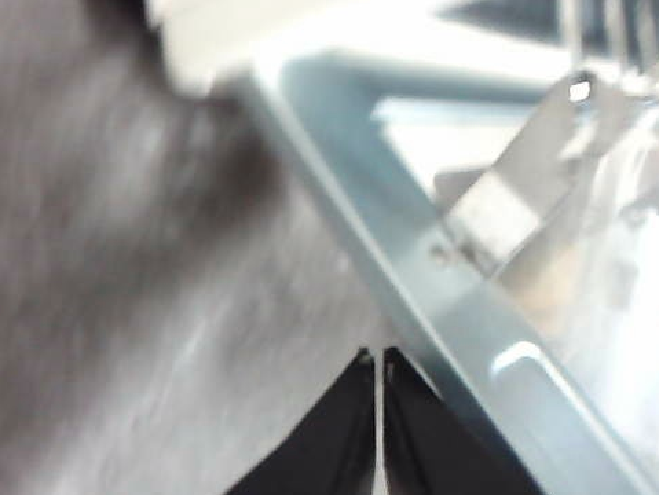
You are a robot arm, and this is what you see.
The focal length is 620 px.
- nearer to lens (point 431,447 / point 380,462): Point 431,447
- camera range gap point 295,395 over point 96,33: 4.0 cm
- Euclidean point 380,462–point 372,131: 8.1 cm
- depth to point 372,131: 15.8 cm
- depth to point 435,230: 14.4 cm
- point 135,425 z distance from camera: 14.9 cm
